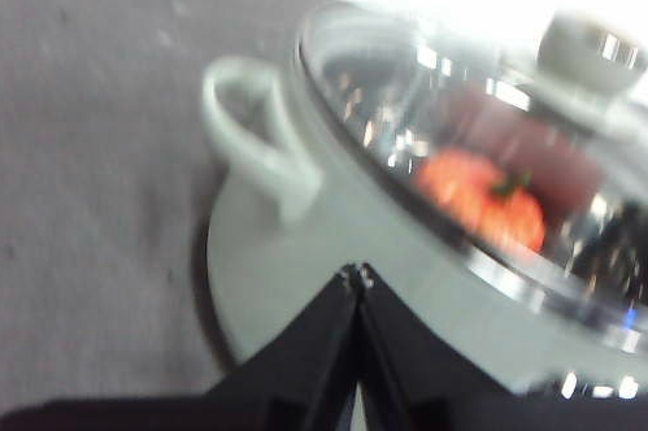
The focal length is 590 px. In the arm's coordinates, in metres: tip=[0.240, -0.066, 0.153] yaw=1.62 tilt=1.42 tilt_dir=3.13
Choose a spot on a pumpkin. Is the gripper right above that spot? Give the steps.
Pumpkin: pixel (482, 196)
Going straight down, the gripper lands: below the image
Gap right in the image ≈ 0.090 m
Gap up in the image ≈ 0.151 m
Image right, in the arm's axes = (cos(yaw), sin(yaw)) = (cos(1.62), sin(1.62)) = (-0.049, 0.999)
Image up, in the arm's axes = (-sin(yaw), cos(yaw)) = (-0.999, -0.049)
Move = gap right · image right + gap up · image up = 0.090 · (-0.049, 0.999) + 0.151 · (-0.999, -0.049) = (-0.155, 0.083) m
Goal = tip + move = (0.240, -0.066) + (-0.155, 0.083) = (0.085, 0.017) m
Length of the move = √((-0.155)² + 0.083²) = 0.176 m
Lined up (within 0.02 m)? 0.176 ≥ 0.02, so no
